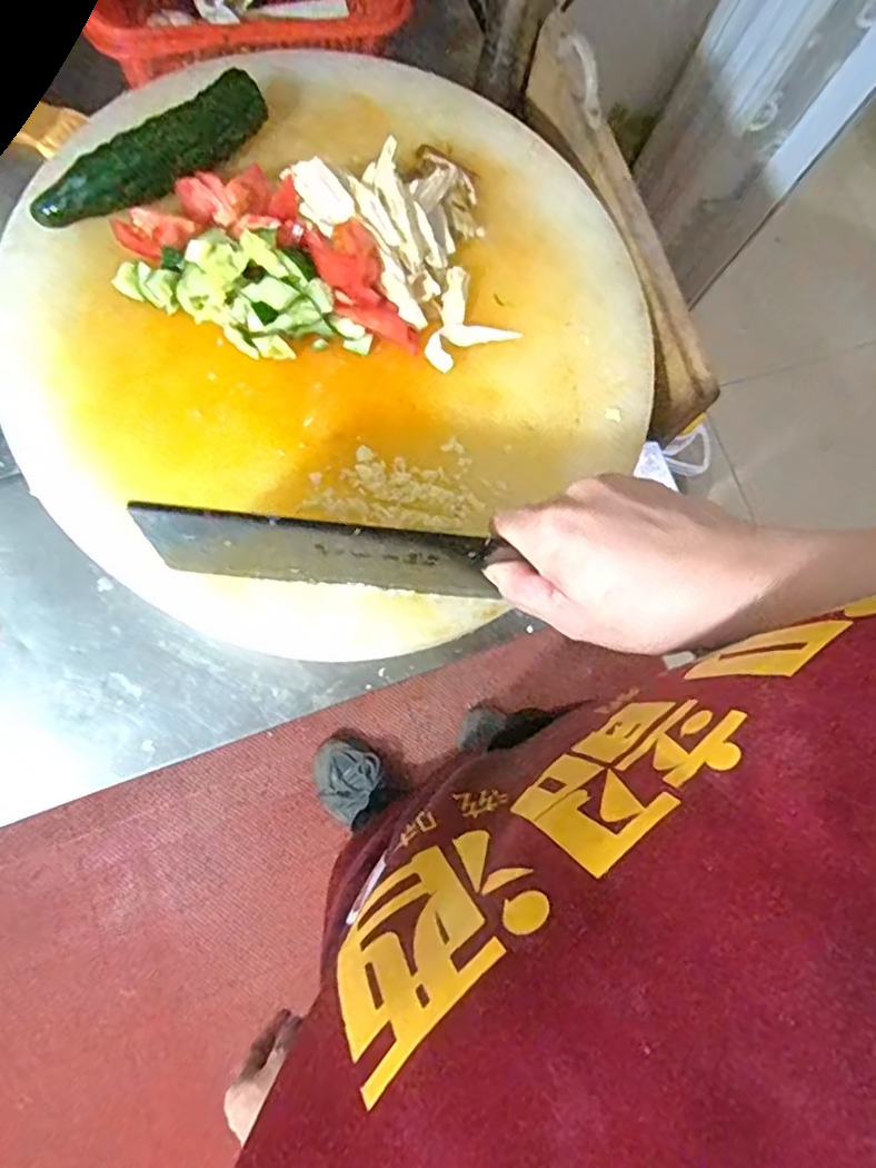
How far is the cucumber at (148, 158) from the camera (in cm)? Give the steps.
Endpoints: (40, 224), (262, 95)
Actual size ≈ 15.6 cm
Apparent size = sqrt((262 - 40)^2 + (224 - 95)^2) = 257 px
Focal length ≈ 660 px
Distance = focal length * actual size / apparent size = 660 * 15.6 / 257 = 40.1 cm
